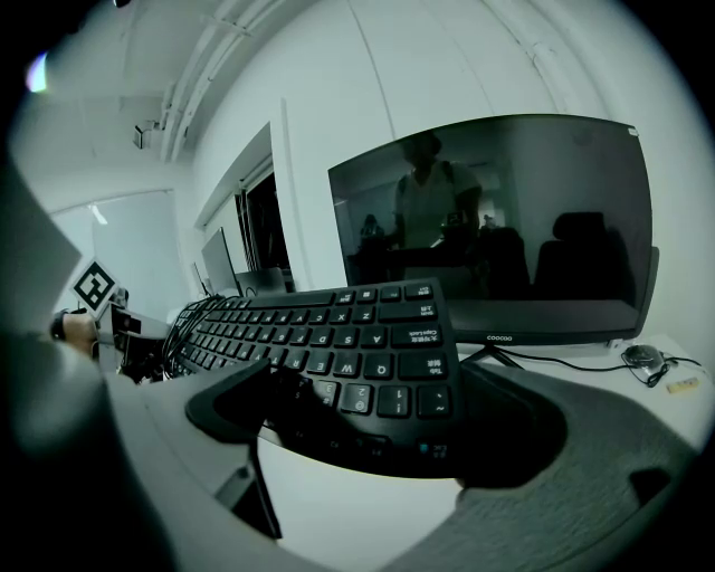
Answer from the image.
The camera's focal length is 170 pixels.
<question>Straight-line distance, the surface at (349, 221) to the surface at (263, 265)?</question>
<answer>Around 54.0 inches, point to point.</answer>
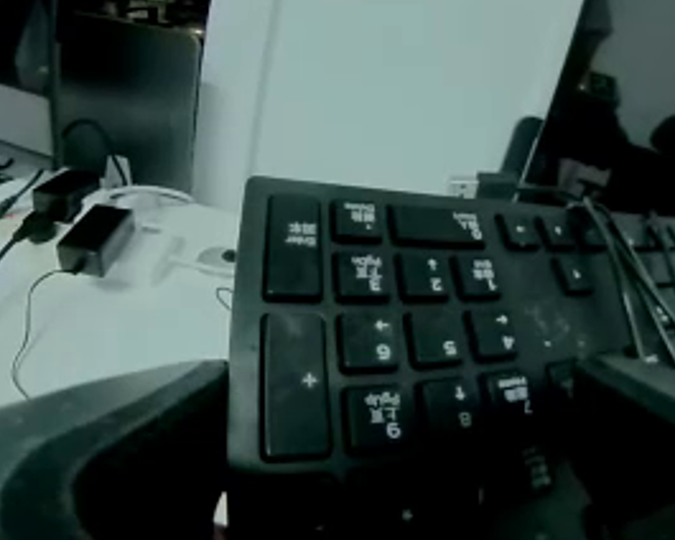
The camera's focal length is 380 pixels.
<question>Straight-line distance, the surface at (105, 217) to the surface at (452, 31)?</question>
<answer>Around 20.3 inches, point to point.</answer>
